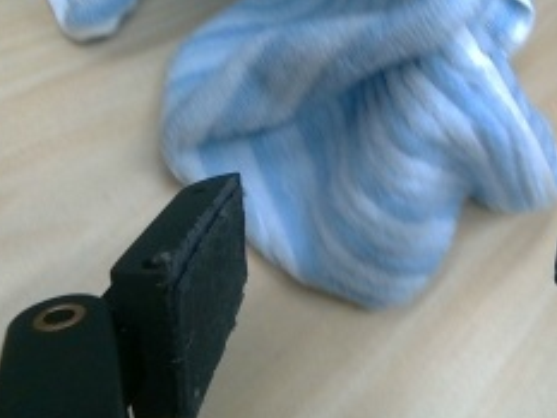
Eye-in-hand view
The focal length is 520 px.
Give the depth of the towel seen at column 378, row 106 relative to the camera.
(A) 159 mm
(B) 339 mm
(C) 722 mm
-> A
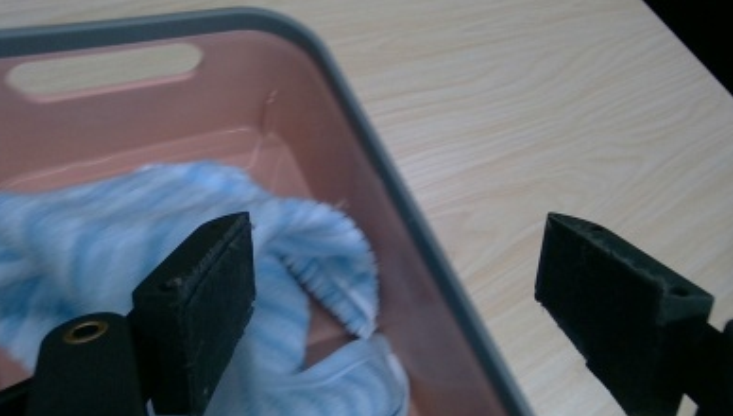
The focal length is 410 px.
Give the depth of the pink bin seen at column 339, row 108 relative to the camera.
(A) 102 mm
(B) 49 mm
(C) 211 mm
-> C
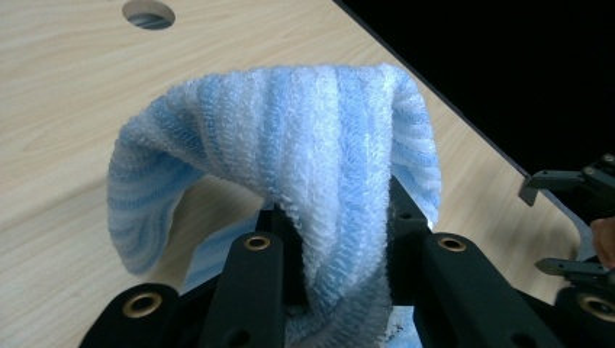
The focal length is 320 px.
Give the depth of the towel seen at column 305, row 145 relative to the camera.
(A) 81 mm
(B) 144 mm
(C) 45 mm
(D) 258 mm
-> A
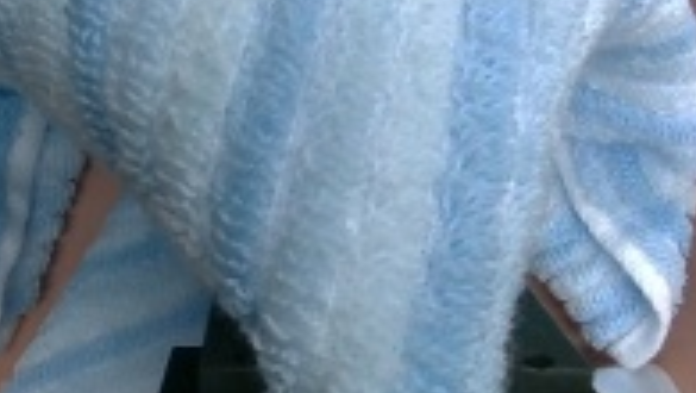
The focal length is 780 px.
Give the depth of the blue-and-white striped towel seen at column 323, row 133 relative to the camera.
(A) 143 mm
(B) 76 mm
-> B
